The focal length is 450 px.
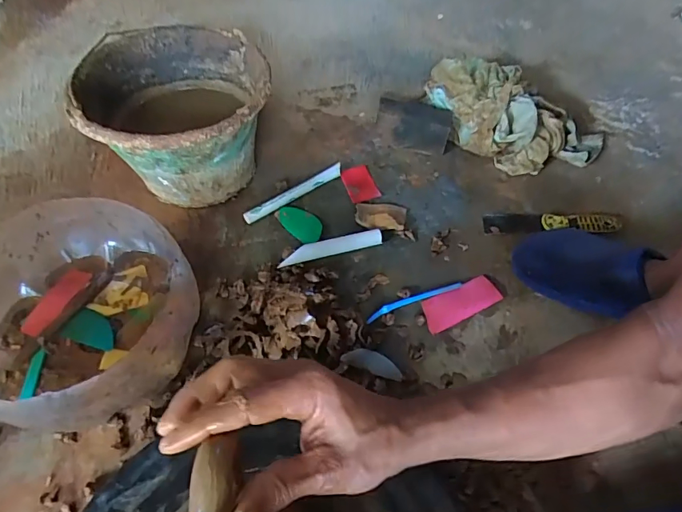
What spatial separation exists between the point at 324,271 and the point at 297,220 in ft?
0.34

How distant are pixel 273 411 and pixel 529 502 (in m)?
0.33

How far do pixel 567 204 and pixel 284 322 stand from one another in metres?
0.45

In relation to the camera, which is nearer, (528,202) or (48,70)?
(528,202)

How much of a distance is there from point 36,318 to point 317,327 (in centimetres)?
33.3

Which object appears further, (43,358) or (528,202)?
(528,202)

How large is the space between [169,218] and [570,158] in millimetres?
620

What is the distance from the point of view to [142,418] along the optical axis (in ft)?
1.66

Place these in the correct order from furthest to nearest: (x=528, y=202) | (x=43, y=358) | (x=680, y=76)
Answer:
1. (x=680, y=76)
2. (x=528, y=202)
3. (x=43, y=358)

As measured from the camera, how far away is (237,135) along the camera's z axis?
0.59 m

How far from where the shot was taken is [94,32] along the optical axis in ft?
3.33

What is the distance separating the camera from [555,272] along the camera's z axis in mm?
559

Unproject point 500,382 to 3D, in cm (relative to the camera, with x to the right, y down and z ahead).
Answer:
(11.8, 9.4, 32.8)

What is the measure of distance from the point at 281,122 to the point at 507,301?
48.1 cm

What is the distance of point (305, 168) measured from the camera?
2.445 feet

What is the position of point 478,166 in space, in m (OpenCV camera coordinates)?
(0.224, -0.144, 0.731)

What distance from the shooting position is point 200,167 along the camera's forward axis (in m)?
0.60

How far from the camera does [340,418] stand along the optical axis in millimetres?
272

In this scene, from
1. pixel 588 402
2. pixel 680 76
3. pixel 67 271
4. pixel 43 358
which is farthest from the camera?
pixel 680 76

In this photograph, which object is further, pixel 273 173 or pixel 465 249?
pixel 273 173

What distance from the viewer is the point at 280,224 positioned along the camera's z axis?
2.177ft

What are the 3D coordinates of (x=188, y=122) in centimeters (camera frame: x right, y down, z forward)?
(-22.8, -19.9, 70.1)

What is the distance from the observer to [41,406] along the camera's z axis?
0.40 metres
